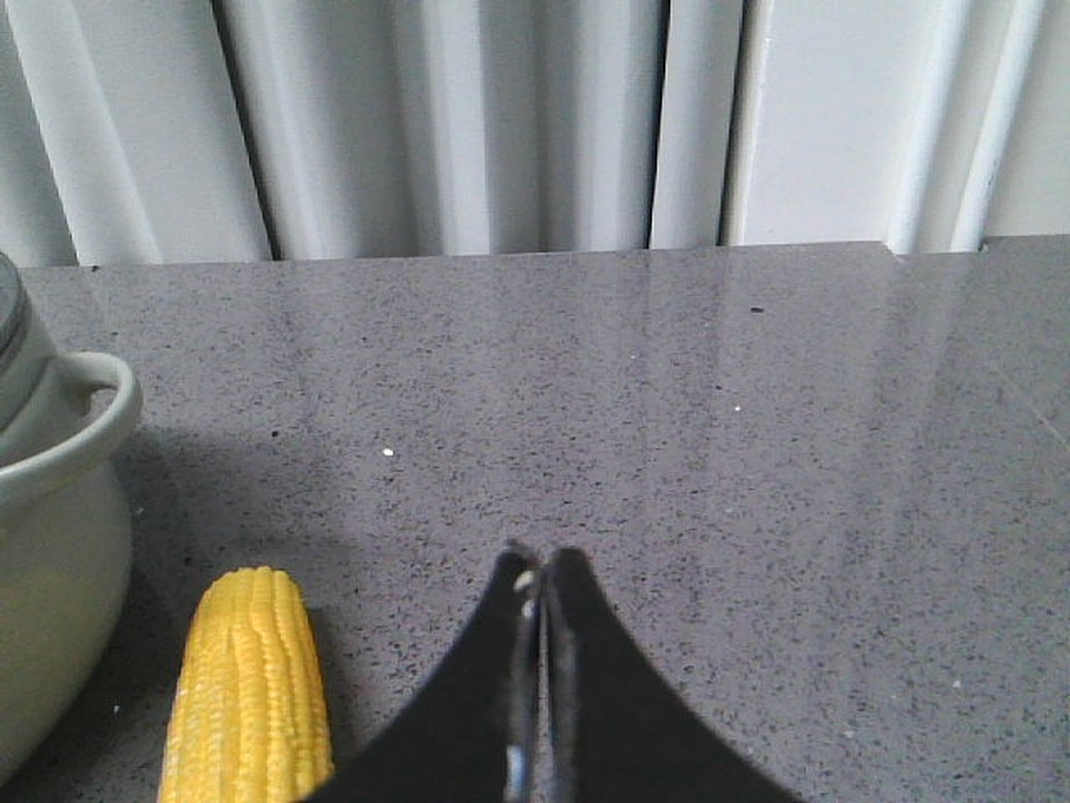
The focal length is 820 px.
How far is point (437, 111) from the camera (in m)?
0.61
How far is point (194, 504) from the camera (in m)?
0.40
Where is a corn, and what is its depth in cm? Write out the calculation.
Pixel: (246, 731)
Edge pixels: (178, 685), (321, 685)
Size in the image = 321 - 178 = 143 px
True size ≈ 4.5 cm
Distance from the camera = focal length · true size / size in the image = 820 · 4.5 / 143 = 25.8 cm
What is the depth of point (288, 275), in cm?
61.6
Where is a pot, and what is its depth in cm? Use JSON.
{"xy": [64, 514], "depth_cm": 27.3}
